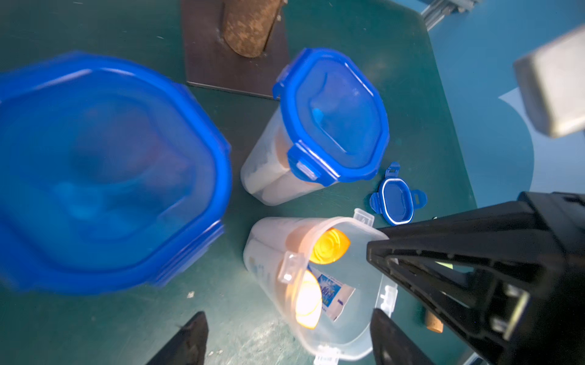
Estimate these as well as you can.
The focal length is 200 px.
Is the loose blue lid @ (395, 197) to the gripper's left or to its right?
right

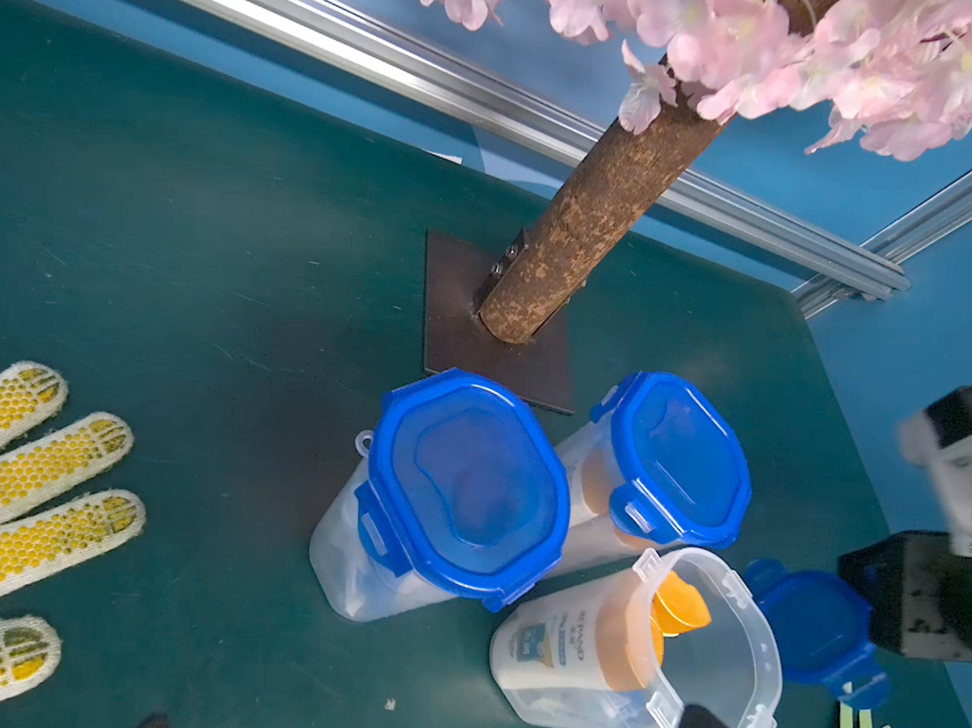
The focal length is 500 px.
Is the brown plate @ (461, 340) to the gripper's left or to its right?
right

